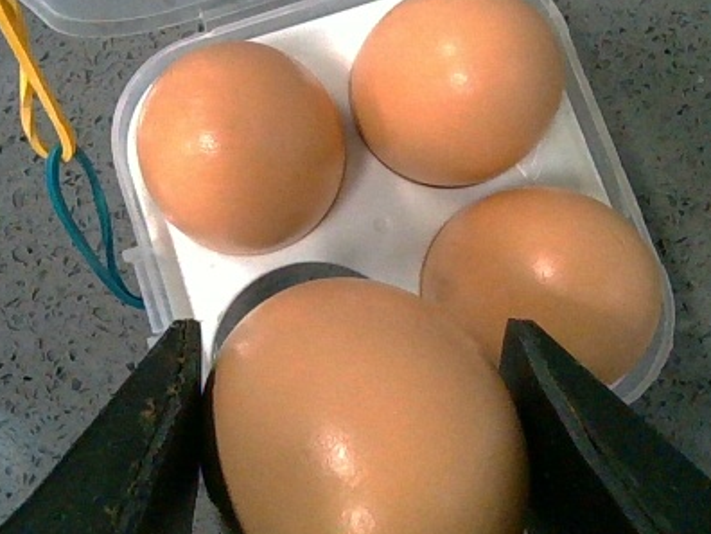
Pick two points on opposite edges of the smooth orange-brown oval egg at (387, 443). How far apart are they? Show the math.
True span ≈ 3.6 cm
Edge pixels: (216, 443), (523, 443)
Span in the image = 523 − 216 = 307 px
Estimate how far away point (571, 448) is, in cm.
7.5
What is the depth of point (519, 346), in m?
0.09
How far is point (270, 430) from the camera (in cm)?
8.2
